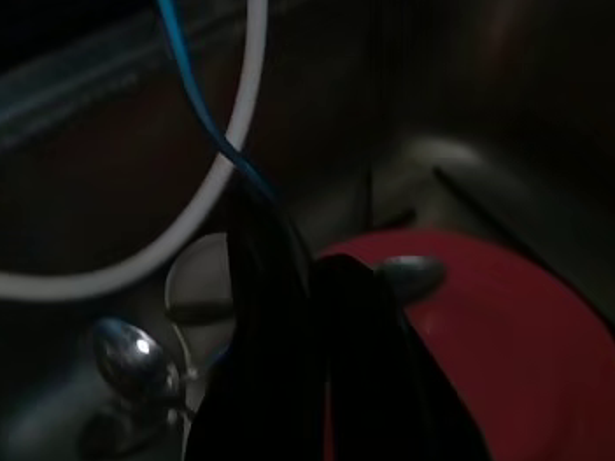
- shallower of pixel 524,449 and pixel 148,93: Pixel 148,93
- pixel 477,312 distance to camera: 43.4 centimeters
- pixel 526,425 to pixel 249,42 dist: 24.6 centimeters
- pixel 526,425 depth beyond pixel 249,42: 7.4 centimeters
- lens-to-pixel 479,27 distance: 45.2 centimeters
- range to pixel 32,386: 36.6 centimeters
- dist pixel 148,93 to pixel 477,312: 23.8 centimeters
